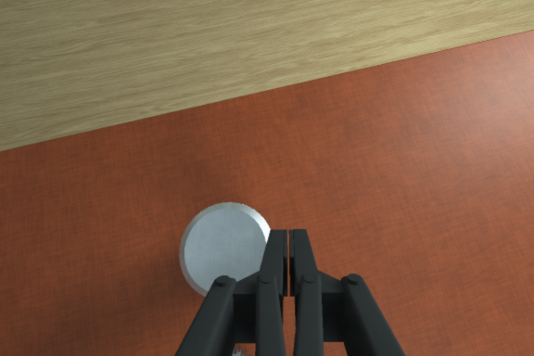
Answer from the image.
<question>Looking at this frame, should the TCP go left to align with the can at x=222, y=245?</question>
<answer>yes</answer>
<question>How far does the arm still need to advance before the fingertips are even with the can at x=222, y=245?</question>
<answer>around 0.6 inches</answer>
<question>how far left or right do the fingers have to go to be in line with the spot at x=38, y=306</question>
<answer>8.9 inches left</answer>
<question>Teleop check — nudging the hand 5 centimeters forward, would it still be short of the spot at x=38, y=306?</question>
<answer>yes</answer>
